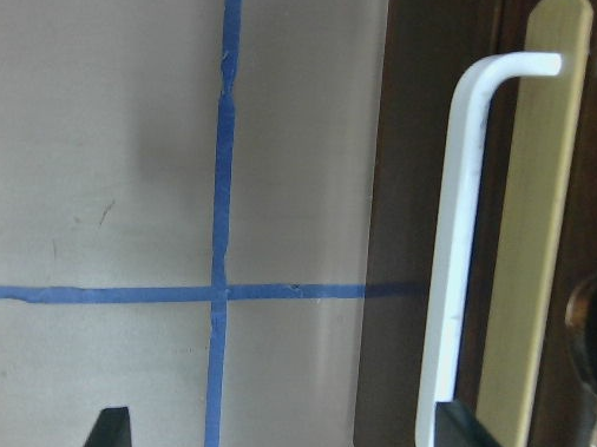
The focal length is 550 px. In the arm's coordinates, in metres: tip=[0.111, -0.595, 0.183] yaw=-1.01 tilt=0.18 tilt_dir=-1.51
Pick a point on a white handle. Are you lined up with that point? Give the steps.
White handle: at (486, 74)
Where the gripper would land: (210, 258)
Gap right in the picture ≈ 0.077 m
Gap up in the picture ≈ 0.099 m
Picture right, in the arm's axes = (cos(yaw), sin(yaw)) = (cos(-1.01), sin(-1.01)) = (0.532, -0.847)
Picture up, in the arm's axes = (-sin(yaw), cos(yaw)) = (0.847, 0.532)
Move = gap right × picture right + gap up × picture up = 0.077 × (0.532, -0.847) + 0.099 × (0.847, 0.532) = (0.125, -0.013) m
Target = tip + move = (0.111, -0.595) + (0.125, -0.013) = (0.236, -0.608) m
Distance to move = √(0.125² + (-0.013)²) = 0.126 m
Lined up (within 0.02 m)? 0.126 ≥ 0.02, so no
